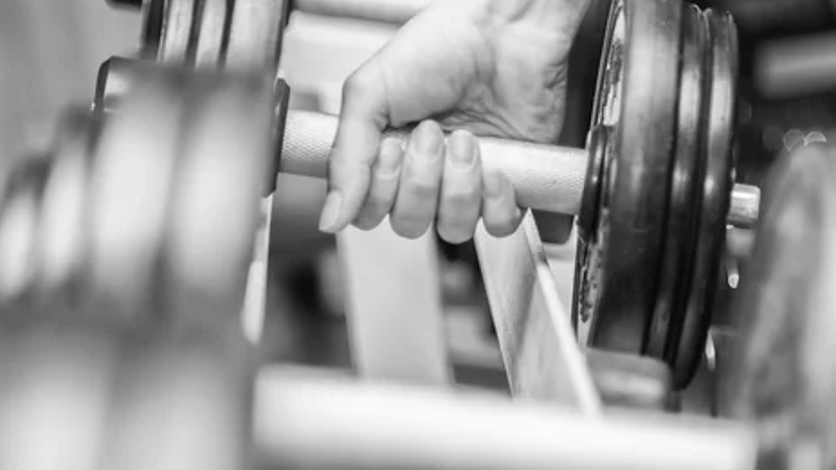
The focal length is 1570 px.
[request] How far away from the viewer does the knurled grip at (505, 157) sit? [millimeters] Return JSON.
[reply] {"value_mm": 685}
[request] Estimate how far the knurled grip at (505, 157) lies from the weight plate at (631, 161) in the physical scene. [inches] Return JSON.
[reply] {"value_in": 3}
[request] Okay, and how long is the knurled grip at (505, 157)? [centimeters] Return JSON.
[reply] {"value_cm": 13}
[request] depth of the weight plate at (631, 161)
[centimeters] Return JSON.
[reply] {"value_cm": 63}
